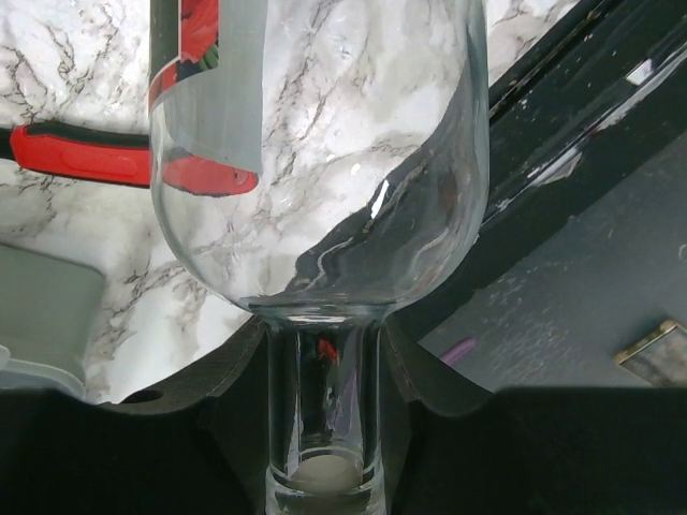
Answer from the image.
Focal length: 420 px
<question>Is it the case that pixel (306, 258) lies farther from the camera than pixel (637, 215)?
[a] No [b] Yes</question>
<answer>[a] No</answer>
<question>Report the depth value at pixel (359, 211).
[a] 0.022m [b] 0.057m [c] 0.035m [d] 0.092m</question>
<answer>[d] 0.092m</answer>
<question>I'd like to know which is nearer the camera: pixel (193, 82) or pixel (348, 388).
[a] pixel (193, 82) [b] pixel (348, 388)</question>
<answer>[a] pixel (193, 82)</answer>
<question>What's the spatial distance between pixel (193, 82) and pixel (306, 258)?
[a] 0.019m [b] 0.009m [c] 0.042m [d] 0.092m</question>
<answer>[c] 0.042m</answer>
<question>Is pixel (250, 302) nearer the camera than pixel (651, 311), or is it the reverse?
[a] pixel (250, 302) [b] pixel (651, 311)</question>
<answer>[a] pixel (250, 302)</answer>
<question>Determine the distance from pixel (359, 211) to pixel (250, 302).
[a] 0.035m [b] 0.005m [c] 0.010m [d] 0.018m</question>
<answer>[a] 0.035m</answer>
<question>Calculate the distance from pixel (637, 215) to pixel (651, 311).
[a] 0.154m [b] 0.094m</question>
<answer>[a] 0.154m</answer>
